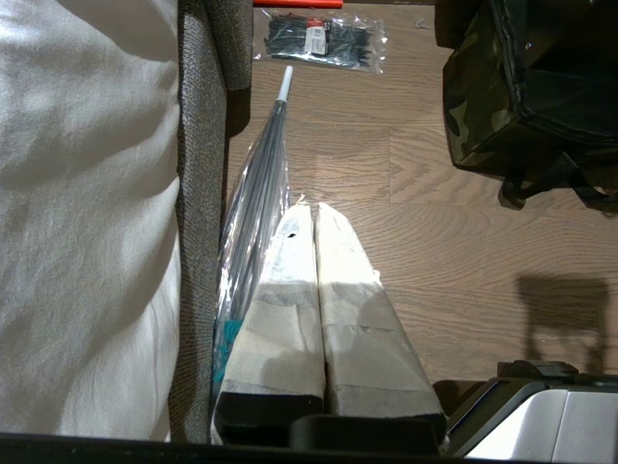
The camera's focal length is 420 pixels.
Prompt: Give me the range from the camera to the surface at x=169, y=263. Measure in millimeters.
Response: 290 mm.

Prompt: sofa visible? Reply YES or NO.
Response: YES.

